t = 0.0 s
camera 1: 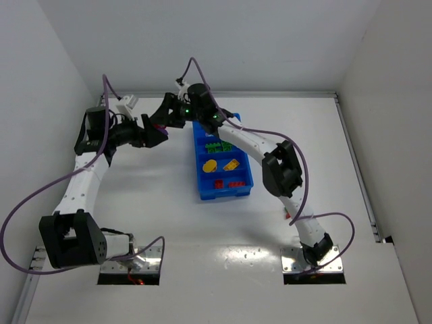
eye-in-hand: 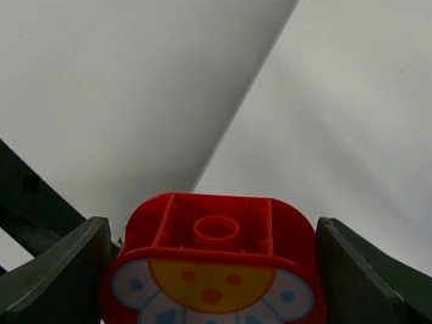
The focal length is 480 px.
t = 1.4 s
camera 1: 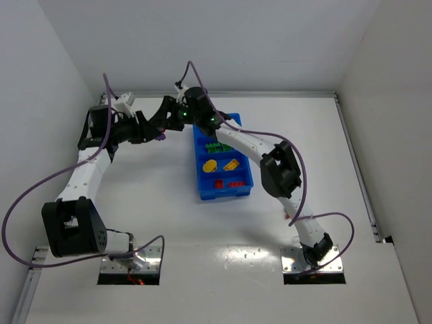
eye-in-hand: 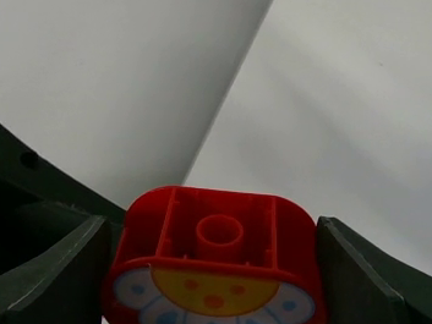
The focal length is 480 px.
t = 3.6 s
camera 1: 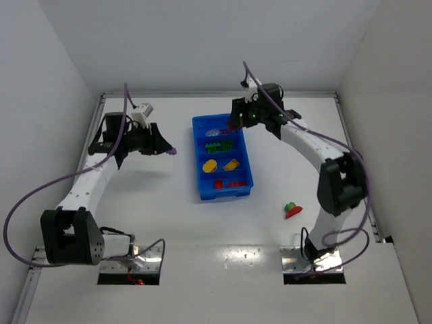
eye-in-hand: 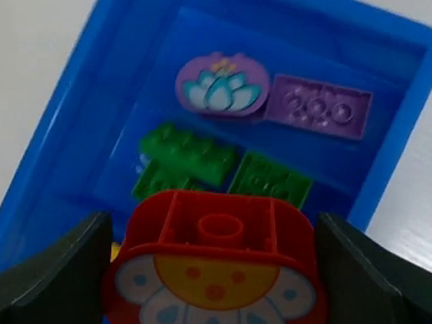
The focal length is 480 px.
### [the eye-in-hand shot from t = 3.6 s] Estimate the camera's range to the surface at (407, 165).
31.1 cm

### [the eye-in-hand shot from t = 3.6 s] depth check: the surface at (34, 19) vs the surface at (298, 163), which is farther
the surface at (34, 19)

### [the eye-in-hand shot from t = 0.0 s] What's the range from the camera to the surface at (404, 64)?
36.7 cm

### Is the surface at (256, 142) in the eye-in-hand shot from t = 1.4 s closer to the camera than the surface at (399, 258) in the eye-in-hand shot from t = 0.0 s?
no

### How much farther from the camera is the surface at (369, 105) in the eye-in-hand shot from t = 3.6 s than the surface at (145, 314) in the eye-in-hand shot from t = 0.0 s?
16.3 cm

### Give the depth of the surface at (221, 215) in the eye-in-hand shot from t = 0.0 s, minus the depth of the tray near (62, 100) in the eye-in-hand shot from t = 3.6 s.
-14.9 cm

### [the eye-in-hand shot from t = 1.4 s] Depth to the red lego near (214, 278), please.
12.4 cm

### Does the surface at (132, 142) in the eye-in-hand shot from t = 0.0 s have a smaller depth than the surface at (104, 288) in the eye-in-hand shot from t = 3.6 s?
no

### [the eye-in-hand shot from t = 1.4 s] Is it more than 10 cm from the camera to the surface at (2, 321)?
no

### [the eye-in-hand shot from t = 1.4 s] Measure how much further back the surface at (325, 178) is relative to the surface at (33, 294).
30.7 cm

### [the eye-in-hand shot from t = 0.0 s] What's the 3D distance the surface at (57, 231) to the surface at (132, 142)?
46.9 cm

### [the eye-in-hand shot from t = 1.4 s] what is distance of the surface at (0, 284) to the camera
9.2 cm

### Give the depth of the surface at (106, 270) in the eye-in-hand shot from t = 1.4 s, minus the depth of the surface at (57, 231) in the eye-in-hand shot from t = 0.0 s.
-4.9 cm

